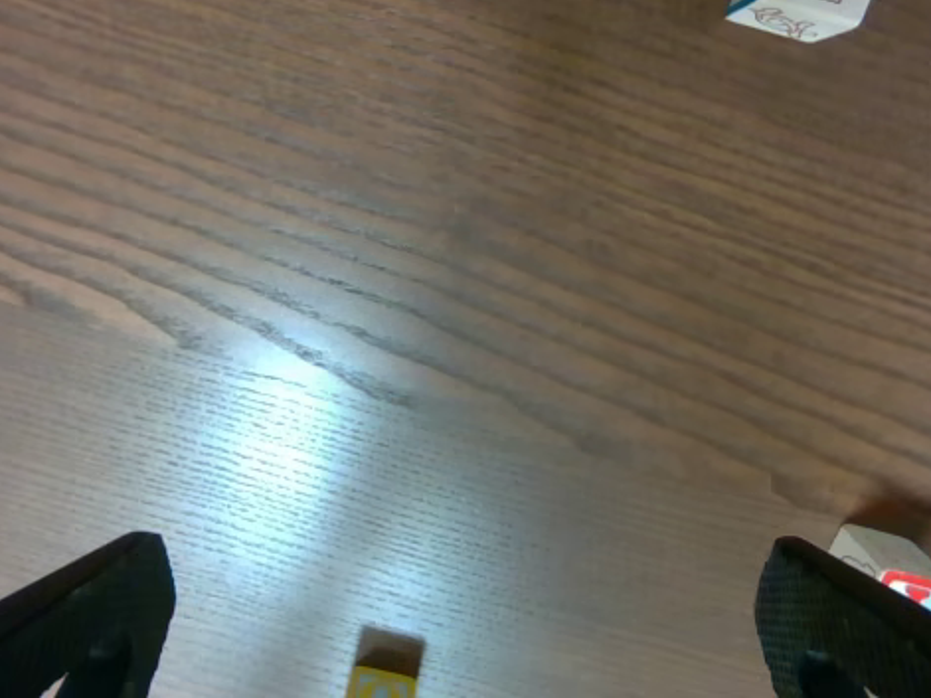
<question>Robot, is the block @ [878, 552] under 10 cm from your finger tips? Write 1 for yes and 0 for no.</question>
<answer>0</answer>
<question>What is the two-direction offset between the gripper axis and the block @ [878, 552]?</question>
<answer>right 16.2 cm; down 10.8 cm</answer>
